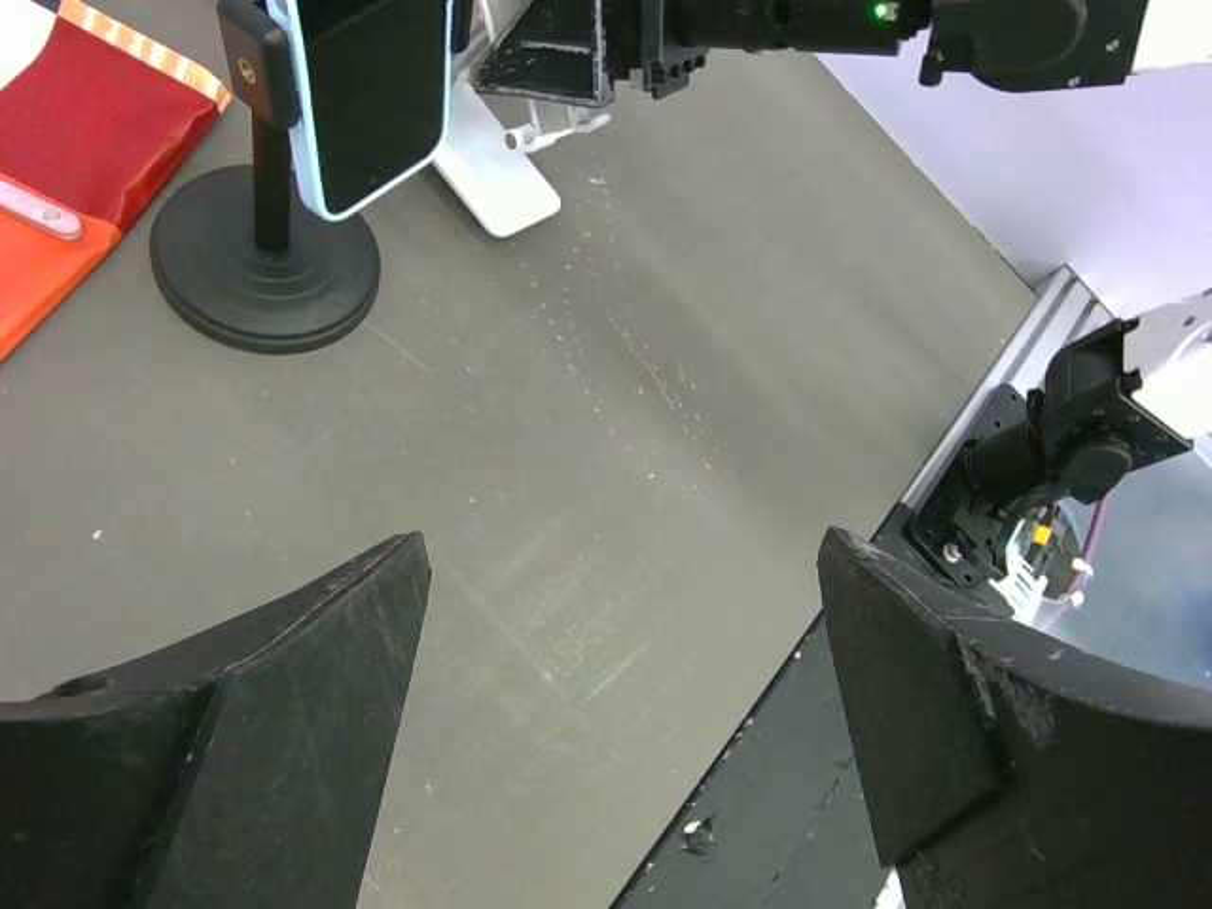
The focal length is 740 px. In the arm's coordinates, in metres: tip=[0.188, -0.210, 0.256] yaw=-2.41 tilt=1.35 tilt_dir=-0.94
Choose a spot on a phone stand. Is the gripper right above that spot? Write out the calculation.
Phone stand: at (271, 279)
Where the gripper would land: (429, 705)
Offset right in the picture ≈ -0.107 m
Offset up in the picture ≈ 0.200 m
Picture right, in the arm's axes = (cos(yaw), sin(yaw)) = (cos(-2.41), sin(-2.41)) = (-0.744, -0.668)
Picture up, in the arm's axes = (-sin(yaw), cos(yaw)) = (0.668, -0.744)
Move = offset right * picture right + offset up * picture up = -0.107 * (-0.744, -0.668) + 0.200 * (0.668, -0.744) = (0.213, -0.077) m
Target = tip + move = (0.188, -0.210) + (0.213, -0.077) = (0.401, -0.287) m
Distance to move = sqrt(0.213^2 + (-0.077)^2) = 0.226 m
Lined up (within 0.02 m)? 0.226 >= 0.02, so no
